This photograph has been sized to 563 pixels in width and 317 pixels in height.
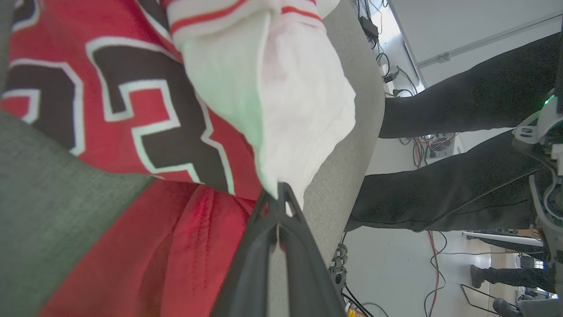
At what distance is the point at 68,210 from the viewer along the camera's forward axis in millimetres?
89

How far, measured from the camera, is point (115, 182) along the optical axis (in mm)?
102

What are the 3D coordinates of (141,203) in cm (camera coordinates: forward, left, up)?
(10.7, 7.0, -1.8)

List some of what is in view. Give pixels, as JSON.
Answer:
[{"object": "garment", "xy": [131, 109]}]

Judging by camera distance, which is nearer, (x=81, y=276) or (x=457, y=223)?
(x=81, y=276)

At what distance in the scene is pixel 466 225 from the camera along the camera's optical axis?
0.444 meters

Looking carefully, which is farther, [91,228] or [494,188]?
[494,188]

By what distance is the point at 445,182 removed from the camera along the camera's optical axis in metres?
0.448

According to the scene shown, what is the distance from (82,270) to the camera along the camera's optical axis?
0.090 metres

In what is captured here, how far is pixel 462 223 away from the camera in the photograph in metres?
0.444

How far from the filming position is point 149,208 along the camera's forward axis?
0.357 feet

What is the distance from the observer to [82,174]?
94mm

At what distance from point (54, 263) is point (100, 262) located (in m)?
0.016

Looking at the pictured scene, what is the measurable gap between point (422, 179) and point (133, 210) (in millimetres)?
550

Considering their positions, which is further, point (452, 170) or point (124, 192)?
point (452, 170)

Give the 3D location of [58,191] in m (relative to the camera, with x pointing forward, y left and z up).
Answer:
(0.087, 0.094, -0.010)

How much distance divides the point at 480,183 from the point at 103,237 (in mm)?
560

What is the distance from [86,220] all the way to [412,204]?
1.815ft
